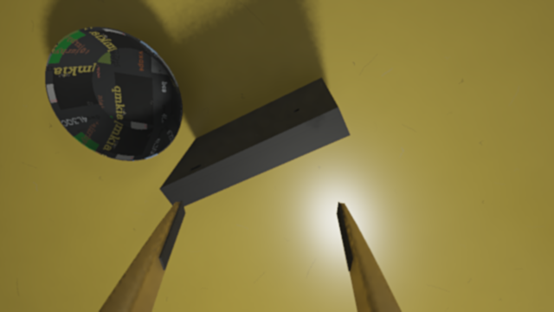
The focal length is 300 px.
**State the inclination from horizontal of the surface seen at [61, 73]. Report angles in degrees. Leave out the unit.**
64

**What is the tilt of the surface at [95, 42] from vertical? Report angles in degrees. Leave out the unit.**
28

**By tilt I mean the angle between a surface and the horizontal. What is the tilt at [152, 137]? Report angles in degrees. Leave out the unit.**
61

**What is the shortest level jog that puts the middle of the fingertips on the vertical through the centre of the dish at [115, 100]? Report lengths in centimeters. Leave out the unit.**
12.8

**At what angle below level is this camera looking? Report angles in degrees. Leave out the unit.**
64

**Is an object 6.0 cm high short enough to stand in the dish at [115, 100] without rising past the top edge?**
no

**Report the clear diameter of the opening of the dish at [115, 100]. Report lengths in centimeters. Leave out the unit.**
10.7

